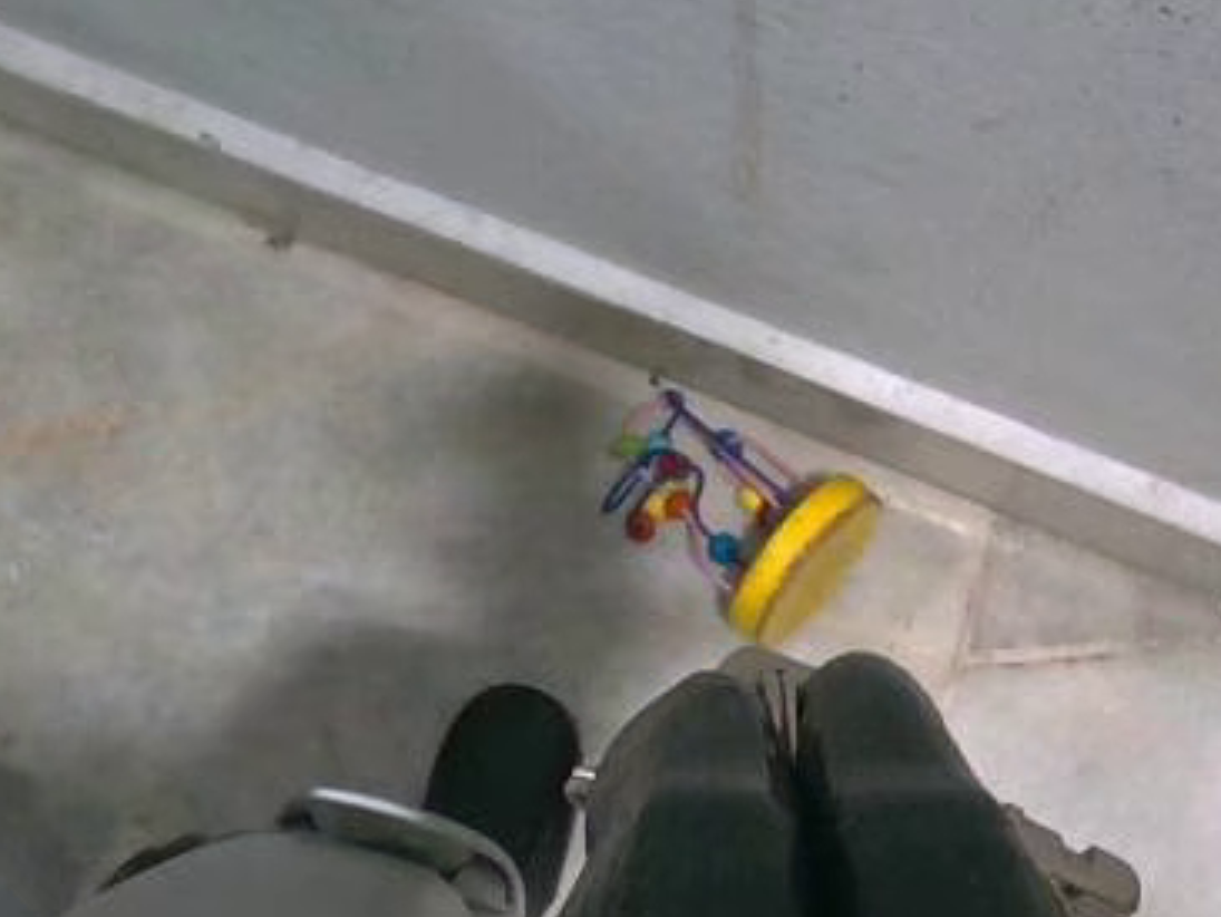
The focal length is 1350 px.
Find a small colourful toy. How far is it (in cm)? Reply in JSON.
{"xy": [777, 567], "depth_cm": 56.8}
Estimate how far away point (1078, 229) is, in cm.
40.2
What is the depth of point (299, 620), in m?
0.66
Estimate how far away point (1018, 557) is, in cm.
65.8
